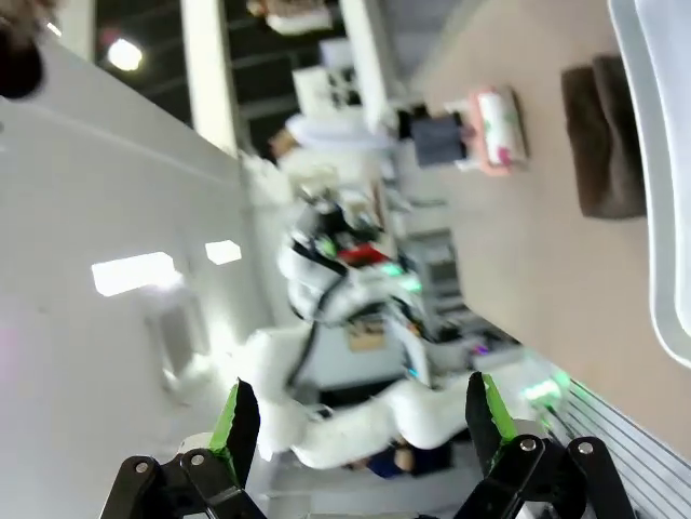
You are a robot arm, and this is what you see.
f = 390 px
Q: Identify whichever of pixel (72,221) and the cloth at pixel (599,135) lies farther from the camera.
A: pixel (72,221)
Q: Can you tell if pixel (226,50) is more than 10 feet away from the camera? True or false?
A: true
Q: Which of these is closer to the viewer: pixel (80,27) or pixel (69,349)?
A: pixel (69,349)
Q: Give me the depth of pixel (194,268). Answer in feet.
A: 12.0 feet
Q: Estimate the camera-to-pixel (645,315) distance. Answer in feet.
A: 1.1 feet
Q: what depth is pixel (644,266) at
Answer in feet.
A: 1.1 feet
